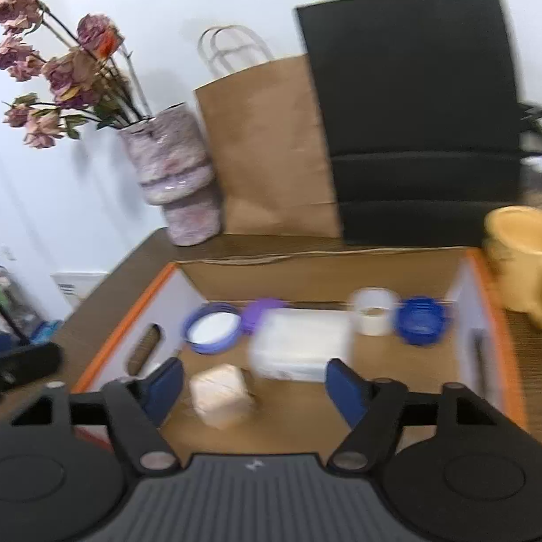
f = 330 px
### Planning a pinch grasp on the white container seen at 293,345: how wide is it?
Close to 8.9 centimetres.

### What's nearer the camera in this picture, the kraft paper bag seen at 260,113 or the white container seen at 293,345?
The white container is closest.

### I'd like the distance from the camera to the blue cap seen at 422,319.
Approximately 27.5 centimetres.

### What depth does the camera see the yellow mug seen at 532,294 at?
23.6 centimetres.

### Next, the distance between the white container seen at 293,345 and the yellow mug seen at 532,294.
That's roughly 24.6 centimetres.

